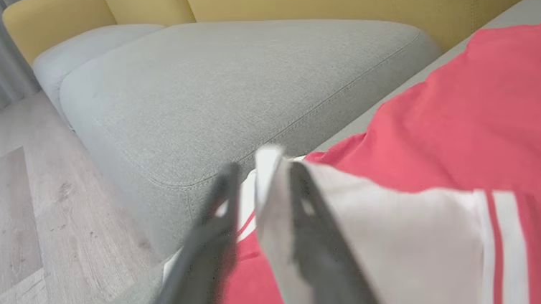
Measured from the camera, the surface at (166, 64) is 788 millimetres away.
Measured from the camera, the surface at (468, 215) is 166 millimetres away.
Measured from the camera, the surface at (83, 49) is 1517 millimetres away.
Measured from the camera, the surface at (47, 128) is 1919 millimetres away.
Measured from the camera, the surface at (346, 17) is 794 millimetres away.
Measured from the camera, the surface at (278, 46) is 643 millimetres away.
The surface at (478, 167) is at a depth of 225 millimetres.
